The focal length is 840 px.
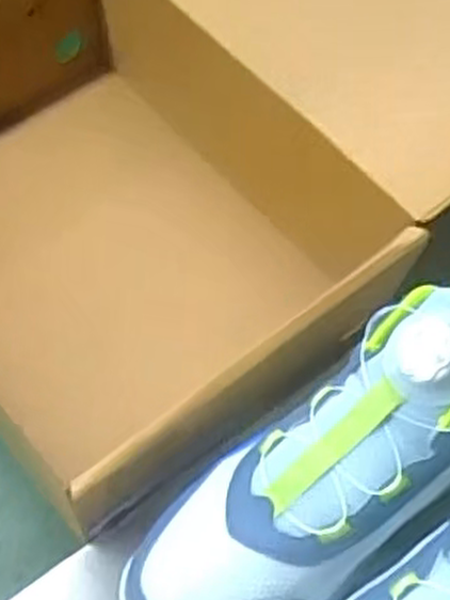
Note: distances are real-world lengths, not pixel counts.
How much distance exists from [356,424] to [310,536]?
5.7 centimetres

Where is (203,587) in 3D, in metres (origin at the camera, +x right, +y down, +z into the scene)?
(-0.010, 0.136, 0.390)

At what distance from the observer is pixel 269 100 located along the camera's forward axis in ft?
1.771

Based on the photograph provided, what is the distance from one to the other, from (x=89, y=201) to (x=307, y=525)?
13.04 inches

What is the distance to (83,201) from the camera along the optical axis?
62.6cm

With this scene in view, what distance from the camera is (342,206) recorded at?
539 millimetres

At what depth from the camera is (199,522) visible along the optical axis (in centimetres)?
40.3

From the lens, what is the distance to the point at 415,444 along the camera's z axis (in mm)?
388

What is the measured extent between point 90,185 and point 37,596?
1.003 feet

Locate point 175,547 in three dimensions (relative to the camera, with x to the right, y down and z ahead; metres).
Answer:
(-0.024, 0.119, 0.398)

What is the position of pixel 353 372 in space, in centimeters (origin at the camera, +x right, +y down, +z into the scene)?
(6.5, 3.7, 42.4)

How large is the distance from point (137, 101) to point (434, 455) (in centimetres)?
39.2

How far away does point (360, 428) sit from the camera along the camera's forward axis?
0.392 meters

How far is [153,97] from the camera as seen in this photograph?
65.3 centimetres

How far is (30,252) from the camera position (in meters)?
0.602

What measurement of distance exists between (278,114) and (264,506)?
0.845 feet

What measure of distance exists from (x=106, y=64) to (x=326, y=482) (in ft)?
1.370

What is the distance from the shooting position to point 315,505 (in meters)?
0.388
